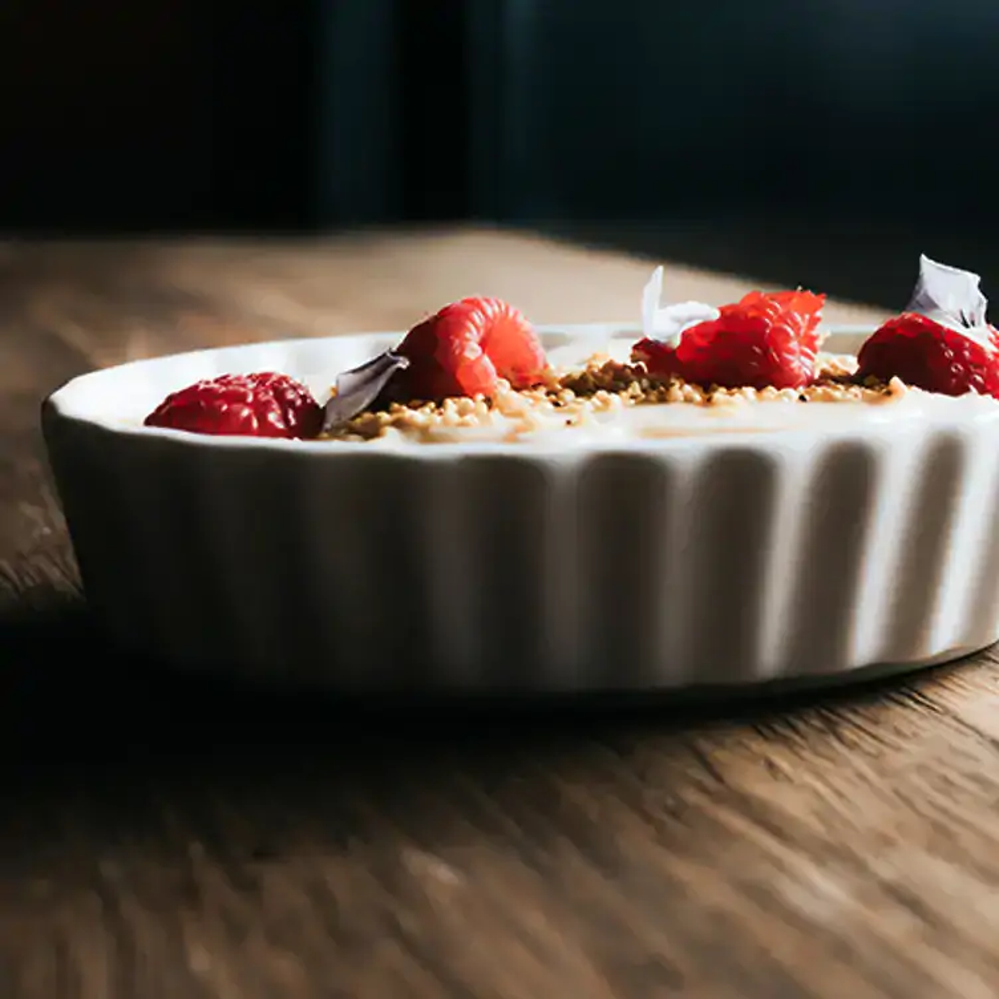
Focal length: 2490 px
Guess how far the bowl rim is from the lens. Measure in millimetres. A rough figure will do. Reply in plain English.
That's 275 mm.

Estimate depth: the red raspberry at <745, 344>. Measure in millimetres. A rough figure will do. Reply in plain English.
About 310 mm.

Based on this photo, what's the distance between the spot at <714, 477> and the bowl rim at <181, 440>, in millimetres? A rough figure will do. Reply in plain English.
About 59 mm, straight-line.

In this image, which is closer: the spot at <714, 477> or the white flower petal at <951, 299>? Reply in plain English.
Going with the spot at <714, 477>.

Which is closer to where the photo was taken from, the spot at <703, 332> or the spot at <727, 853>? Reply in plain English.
Pretty sure it's the spot at <727, 853>.

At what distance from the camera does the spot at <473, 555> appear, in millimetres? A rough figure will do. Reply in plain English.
It's about 270 mm away.

